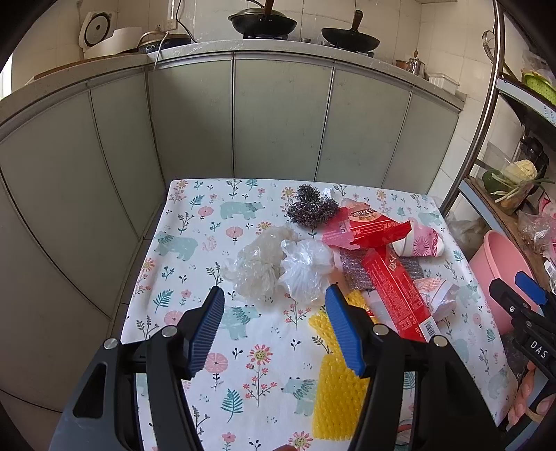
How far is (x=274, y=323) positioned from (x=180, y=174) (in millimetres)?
997

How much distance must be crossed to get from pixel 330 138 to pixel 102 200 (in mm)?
951

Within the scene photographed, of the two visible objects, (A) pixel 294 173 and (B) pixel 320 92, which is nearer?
(B) pixel 320 92

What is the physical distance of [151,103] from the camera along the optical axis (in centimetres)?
68.7

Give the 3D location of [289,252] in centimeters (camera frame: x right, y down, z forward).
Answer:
(1.1, 1.4, 19.0)

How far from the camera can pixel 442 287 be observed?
16.8 cm

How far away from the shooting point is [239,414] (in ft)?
0.44

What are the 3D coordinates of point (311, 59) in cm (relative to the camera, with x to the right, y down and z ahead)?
(13.5, -69.4, 62.2)

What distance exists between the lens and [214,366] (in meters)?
0.16

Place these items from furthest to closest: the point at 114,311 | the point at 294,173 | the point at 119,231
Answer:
the point at 294,173
the point at 119,231
the point at 114,311

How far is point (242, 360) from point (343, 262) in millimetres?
166

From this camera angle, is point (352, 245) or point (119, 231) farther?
point (119, 231)

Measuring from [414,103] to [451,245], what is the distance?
85.1 centimetres

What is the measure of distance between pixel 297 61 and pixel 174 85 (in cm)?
50.7

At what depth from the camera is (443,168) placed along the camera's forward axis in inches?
37.00

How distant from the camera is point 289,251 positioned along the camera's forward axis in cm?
19.0

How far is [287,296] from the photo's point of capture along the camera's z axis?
223 millimetres

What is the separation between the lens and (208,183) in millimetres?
335

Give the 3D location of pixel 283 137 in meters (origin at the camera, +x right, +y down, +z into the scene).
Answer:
(0.031, -0.437, 0.883)

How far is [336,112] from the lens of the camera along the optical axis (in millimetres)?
793

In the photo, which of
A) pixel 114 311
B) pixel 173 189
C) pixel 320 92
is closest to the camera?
pixel 173 189

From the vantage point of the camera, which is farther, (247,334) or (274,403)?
(247,334)

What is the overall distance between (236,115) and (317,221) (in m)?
0.75
